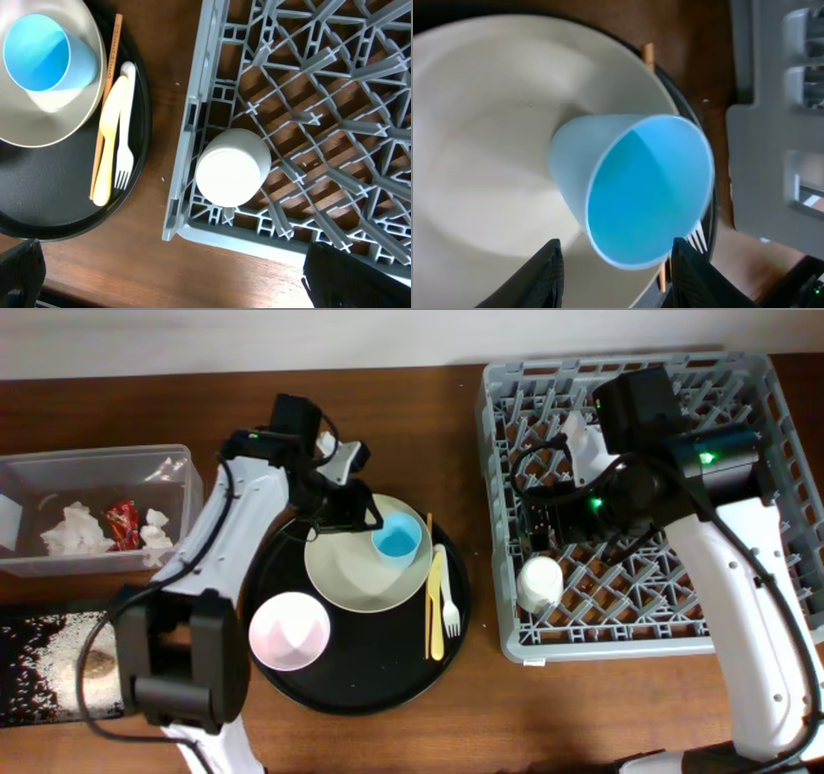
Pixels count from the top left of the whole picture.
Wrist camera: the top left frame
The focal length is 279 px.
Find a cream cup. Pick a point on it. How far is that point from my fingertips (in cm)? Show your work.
Where the fingertips would meet: pixel (174, 254), depth ≈ 9.5 cm
Cream cup: pixel (233, 168), depth ≈ 23.8 cm
Ahead = object depth − fingertip depth = 23.8 − 9.5 = 14.3 cm
Right of the fingertips ≈ 5.0 cm
Down from the fingertips ≈ -2.2 cm
Straight-line distance = √(ahead² + right² + down²) = √(14.3² + 5.0² + (-2.2)²) = 15.3 cm
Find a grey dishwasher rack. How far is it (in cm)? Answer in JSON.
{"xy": [263, 239], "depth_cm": 33.3}
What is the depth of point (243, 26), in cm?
30.8
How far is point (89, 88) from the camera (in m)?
0.364
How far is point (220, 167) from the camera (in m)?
0.241
